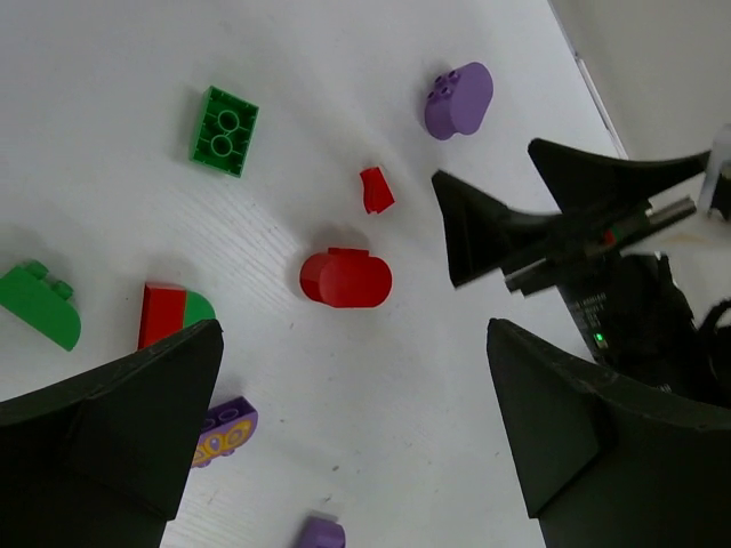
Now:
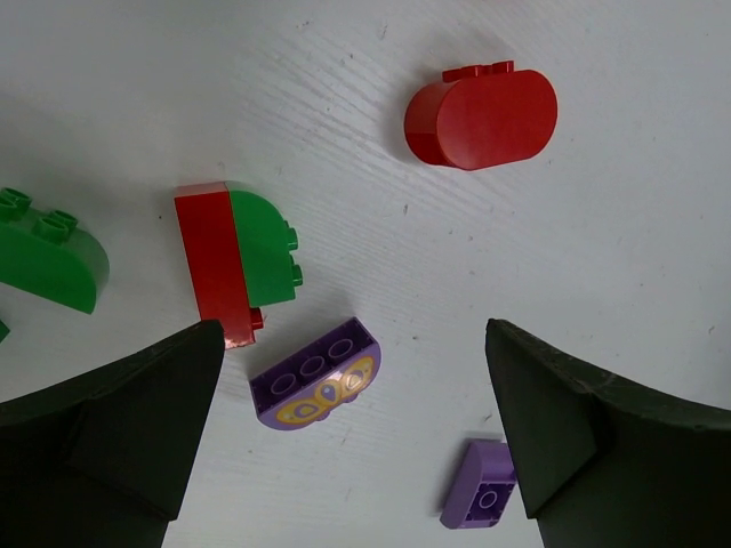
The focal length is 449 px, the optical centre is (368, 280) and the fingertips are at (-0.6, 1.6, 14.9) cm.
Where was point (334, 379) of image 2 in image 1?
[220, 433]
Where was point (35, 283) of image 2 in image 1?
[42, 322]
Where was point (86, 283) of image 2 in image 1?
[75, 330]
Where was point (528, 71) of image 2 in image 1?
[376, 258]
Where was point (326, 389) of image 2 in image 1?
[213, 440]
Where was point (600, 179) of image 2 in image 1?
[419, 332]
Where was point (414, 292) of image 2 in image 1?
[287, 386]
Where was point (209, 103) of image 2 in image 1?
[182, 236]
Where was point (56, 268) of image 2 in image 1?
[60, 316]
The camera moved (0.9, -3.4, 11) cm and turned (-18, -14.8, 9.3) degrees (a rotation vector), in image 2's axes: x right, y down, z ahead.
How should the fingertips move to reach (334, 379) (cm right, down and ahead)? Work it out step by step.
In image 1: (220, 433)
Lens distortion: small
Corrected for the turn = (220, 433) rotated by (18, 14.8, -9.3) degrees = (359, 294)
Parallax in y = 294 - 379 = -85 px
Pixels from centre = 294 - 280 = 14 px
Depth = (focal length * move down - pixels from centre * move ahead) / parallax = (449 * (-3.4) - 14 * 11) / (-85) = (-1526.6 - 154) / (-85) = -1680.6 / (-85) = 19.8 cm
Right of the camera = (x - centre x) * depth / focal length = (334 - 368) * 19.8 / 449 = -1.5 cm
Down from the camera = (y - centre y) * depth / focal length = (379 - 280) * 19.8 / 449 = 4.4 cm
Offset = (right, down, depth) - fingertips = (-1.5, 4.4, 19.8) - (-0.6, 1.6, 14.9) = (-0.9, 2.8, 4.9) cm
Between the fingers? no
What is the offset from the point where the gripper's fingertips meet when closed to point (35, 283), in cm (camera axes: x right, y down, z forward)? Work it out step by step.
In image 1: (42, 322)
Lens distortion: small
Corrected for the turn = (42, 322) rotated by (18, 14.8, -9.3) degrees = (192, 220)
Parallax in x = 192 - 35 = 157 px
Pixels from centre = 192 - 368 = -176 px
Depth = (focal length * move right - pixels from centre * move ahead) / parallax = (449 * 0.9 - (-176) * 11) / 157 = (404.1 - (-1936)) / 157 = 2340.1 / 157 = 14.9 cm
Right of the camera = (x - centre x) * depth / focal length = (35 - 368) * 14.9 / 449 = -11.1 cm
Down from the camera = (y - centre y) * depth / focal length = (283 - 280) * 14.9 / 449 = 0.1 cm
Offset = (right, down, depth) - fingertips = (-11.1, 0.1, 14.9) - (-0.6, 1.6, 14.9) = (-10.5, -1.5, 0.0) cm
Between the fingers? no
